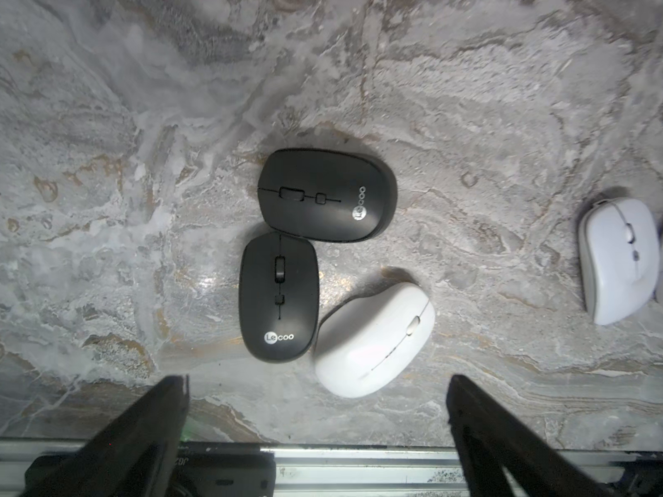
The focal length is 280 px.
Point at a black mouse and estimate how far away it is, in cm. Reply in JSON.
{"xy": [327, 195], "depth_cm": 17.9}
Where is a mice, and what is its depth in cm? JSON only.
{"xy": [617, 232], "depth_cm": 22.1}
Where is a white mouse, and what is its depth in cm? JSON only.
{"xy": [374, 334], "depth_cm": 20.7}
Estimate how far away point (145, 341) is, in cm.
21.8
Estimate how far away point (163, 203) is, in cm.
19.6
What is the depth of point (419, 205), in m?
0.218
